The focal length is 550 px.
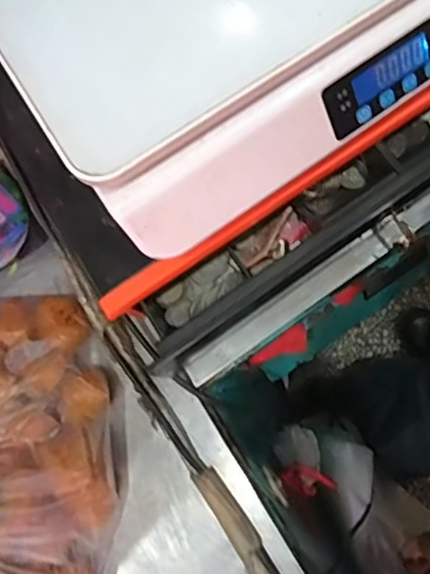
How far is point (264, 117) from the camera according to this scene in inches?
11.57

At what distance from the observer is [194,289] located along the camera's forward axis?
1.374 ft

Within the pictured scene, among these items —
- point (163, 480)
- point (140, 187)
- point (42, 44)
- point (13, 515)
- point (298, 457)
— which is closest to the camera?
point (140, 187)

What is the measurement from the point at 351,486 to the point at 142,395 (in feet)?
1.125

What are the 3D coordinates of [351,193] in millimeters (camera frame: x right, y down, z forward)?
(107, -73, 413)

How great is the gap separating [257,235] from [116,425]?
7.07 inches

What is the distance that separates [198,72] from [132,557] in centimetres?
34.4

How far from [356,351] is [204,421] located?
878 mm

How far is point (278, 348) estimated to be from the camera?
64.3 cm

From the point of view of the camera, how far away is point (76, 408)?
42.1 cm

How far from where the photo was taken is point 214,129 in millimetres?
288

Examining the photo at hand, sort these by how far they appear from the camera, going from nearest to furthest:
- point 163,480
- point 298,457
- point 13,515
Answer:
1. point 13,515
2. point 163,480
3. point 298,457

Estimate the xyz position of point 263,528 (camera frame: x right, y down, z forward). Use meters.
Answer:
(0.039, 0.169, 0.429)

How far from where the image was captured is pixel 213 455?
1.451ft

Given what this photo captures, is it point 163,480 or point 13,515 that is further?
point 163,480

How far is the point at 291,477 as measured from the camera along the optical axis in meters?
0.591

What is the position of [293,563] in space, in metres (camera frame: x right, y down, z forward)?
(0.059, 0.191, 0.424)

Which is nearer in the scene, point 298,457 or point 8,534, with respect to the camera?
point 8,534

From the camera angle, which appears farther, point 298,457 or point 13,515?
point 298,457

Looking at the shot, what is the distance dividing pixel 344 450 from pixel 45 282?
1.373ft

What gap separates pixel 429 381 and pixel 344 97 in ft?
1.740

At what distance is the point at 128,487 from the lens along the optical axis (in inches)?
17.84

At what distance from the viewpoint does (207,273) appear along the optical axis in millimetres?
420
